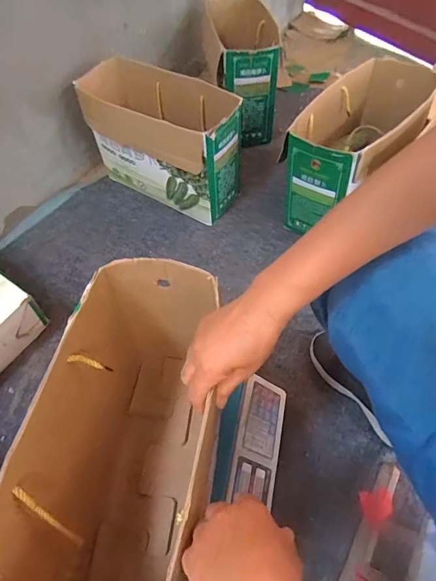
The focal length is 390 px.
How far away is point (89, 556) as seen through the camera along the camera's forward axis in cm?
51.0

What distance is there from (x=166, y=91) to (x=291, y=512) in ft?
2.982

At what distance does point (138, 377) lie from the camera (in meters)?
0.633

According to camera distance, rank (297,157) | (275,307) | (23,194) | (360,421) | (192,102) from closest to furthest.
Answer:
(275,307), (360,421), (297,157), (192,102), (23,194)

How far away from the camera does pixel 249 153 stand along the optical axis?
1.089 m

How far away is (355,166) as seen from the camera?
0.732 meters

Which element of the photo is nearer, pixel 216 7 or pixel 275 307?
pixel 275 307

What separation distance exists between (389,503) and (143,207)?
0.833 m

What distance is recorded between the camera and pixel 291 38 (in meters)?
1.543

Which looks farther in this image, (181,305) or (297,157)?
(297,157)

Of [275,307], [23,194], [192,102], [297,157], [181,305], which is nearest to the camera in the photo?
[275,307]

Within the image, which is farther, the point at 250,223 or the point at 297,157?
the point at 250,223

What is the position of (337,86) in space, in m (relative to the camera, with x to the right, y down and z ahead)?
(0.267, -0.454, 0.869)

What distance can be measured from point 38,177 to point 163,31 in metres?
0.668

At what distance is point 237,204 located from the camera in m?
1.009

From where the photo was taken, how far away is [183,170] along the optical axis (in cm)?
85.9

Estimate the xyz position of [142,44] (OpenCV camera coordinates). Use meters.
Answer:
(-0.214, -0.697, 1.106)

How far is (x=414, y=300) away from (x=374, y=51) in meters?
1.551

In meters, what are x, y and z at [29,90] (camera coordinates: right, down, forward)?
(-0.426, -0.451, 0.880)

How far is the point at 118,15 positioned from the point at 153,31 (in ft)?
0.775

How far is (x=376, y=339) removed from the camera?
0.380 meters

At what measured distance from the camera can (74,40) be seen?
90.1 centimetres

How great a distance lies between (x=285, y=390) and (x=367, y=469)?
0.611 feet
